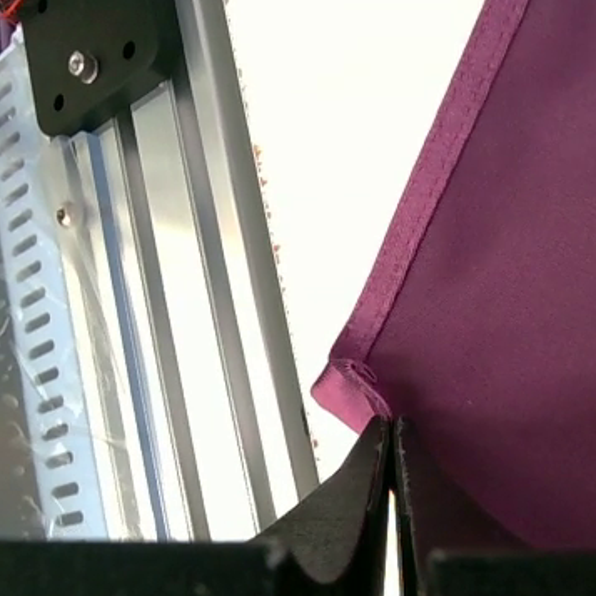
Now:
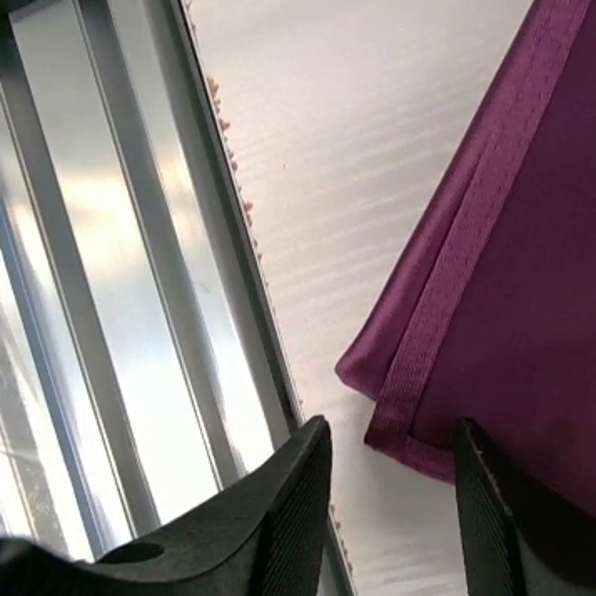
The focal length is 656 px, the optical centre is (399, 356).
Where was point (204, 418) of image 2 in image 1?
[240, 421]
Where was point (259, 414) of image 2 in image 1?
[278, 423]
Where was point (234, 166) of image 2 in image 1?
[269, 214]
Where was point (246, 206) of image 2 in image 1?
[275, 247]
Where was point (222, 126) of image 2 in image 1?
[262, 182]
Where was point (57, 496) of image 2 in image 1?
[136, 478]
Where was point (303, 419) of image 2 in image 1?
[309, 427]
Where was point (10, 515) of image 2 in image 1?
[106, 490]
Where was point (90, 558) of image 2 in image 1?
[155, 530]
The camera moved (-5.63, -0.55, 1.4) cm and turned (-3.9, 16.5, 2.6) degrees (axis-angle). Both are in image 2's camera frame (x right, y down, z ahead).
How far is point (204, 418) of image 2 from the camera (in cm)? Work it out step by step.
Same point in image 1: (240, 421)
Lens distortion: small
With the camera's turn undone = (240, 421) rotated by (3.9, -16.5, -2.6) degrees = (23, 394)
Parallax in x = 23 - 204 = -181 px
Pixels from centre = 23 - 399 = -376 px
Depth = (focal length * move right - pixels from centre * move ahead) / parallax = (656 * (-5.63) - (-376) * 1.4) / (-181) = (-3693.28 - (-526.4)) / (-181) = -3166.88 / (-181) = 17.5 cm
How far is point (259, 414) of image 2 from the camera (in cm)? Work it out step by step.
Same point in image 1: (278, 423)
Lens distortion: small
With the camera's turn undone = (278, 423) rotated by (3.9, -16.5, -2.6) degrees = (69, 393)
Parallax in x = 69 - 259 = -190 px
Pixels from centre = 69 - 399 = -330 px
Depth = (focal length * move right - pixels from centre * move ahead) / parallax = (656 * (-5.63) - (-330) * 1.4) / (-190) = (-3693.28 - (-462)) / (-190) = -3231.28 / (-190) = 17.0 cm
